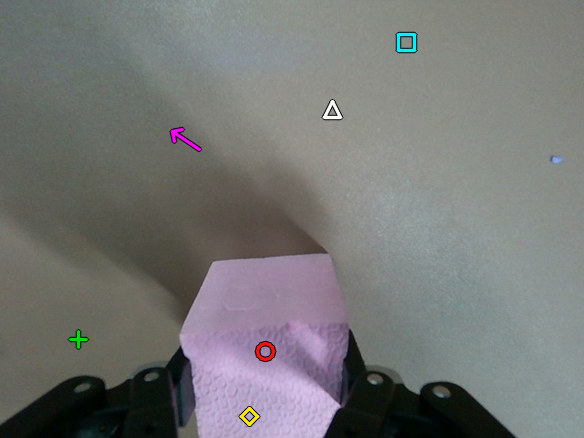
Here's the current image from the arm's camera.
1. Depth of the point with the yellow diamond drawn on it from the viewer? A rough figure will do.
It's 13 cm away.
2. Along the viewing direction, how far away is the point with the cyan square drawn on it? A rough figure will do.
Maybe 15 cm.
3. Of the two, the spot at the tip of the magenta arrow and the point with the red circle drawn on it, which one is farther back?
It's the spot at the tip of the magenta arrow.
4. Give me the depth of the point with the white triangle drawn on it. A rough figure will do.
It's roughly 16 cm from the lens.
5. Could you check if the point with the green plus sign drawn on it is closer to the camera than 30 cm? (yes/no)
yes
